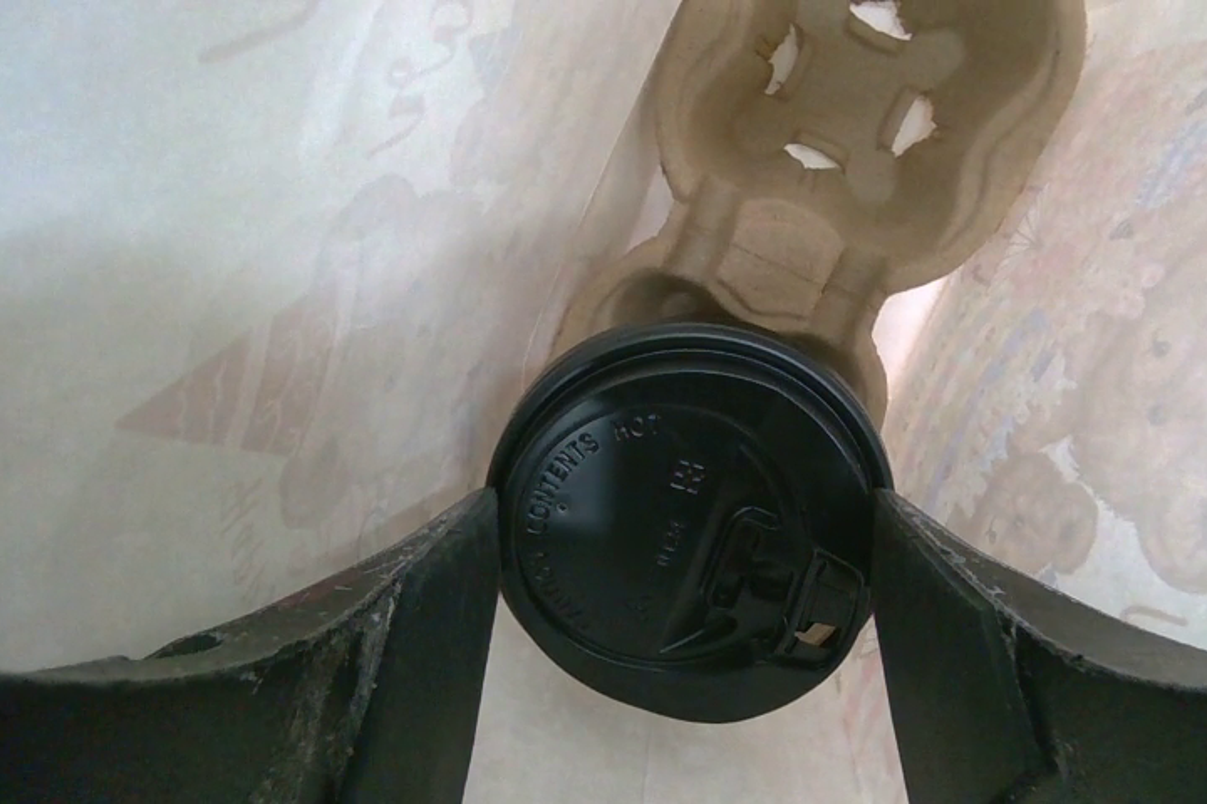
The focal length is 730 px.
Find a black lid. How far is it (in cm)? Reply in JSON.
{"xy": [689, 469], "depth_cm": 13.8}
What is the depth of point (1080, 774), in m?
0.07
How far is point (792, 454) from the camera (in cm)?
13.7
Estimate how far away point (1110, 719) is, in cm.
6.1
